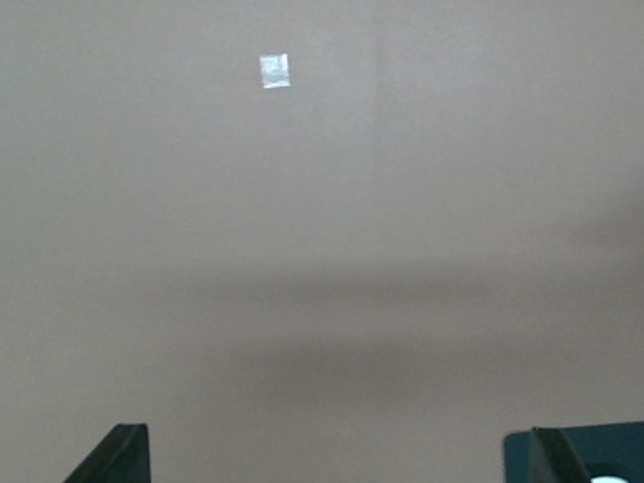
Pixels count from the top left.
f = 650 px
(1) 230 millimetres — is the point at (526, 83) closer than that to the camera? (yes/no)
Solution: No
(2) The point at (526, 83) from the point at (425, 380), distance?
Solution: As the crow flies, the point at (526, 83) to the point at (425, 380) is 297 millimetres.
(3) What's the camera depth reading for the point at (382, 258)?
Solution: The distance from the camera to the point at (382, 258) is 606 millimetres.
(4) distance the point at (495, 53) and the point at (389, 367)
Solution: As the crow flies, the point at (495, 53) to the point at (389, 367) is 311 millimetres.
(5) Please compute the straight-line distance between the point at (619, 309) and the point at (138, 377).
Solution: The vector from the point at (619, 309) to the point at (138, 377) has a length of 465 millimetres.
